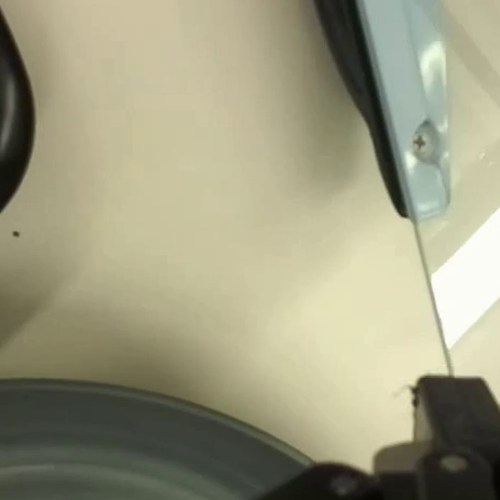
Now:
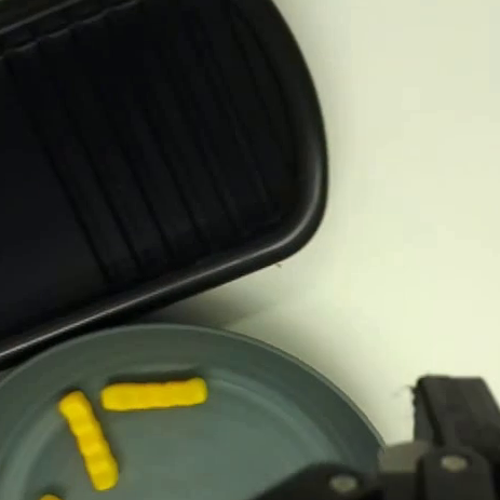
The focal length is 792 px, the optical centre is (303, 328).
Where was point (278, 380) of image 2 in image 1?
[96, 429]
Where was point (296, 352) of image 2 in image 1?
[115, 368]
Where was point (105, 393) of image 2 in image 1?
out of view
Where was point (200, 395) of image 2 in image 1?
out of view
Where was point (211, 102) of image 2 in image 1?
out of view
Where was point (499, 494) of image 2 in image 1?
on the gripper
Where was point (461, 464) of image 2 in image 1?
on the gripper
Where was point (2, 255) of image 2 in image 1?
out of view
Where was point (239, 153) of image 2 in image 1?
out of view
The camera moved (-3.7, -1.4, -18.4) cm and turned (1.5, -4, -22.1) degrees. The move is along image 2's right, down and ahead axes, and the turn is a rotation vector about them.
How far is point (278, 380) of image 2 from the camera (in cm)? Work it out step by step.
In image 1: (96, 429)
Lens distortion: small
Without the rotation = (96, 429) rotated by (-1.5, 4, 22.1) degrees = (126, 374)
Parallax in x = 126 − 278 = -152 px
Pixels from centre = 126 − 303 = -177 px
Depth = (focal length × move right − pixels from centre × move ahead) ÷ parallax = (792 × (-3.7) − (-177) × (-18.4)) ÷ (-152) = (-2930.4 − 3256.8) ÷ (-152) = -6187.2 ÷ (-152) = 40.7 cm
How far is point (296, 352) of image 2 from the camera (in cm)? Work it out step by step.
In image 1: (115, 368)
Lens distortion: small
Without the rotation = (115, 368) rotated by (-1.5, 4, 22.1) degrees = (166, 325)
Parallax in x = 166 − 296 = -130 px
Pixels from centre = 166 − 303 = -137 px
Depth = (focal length × move right − pixels from centre × move ahead) ÷ parallax = (792 × (-3.7) − (-137) × (-18.4)) ÷ (-130) = (-2930.4 − 2520.8) ÷ (-130) = -5451.2 ÷ (-130) = 41.9 cm
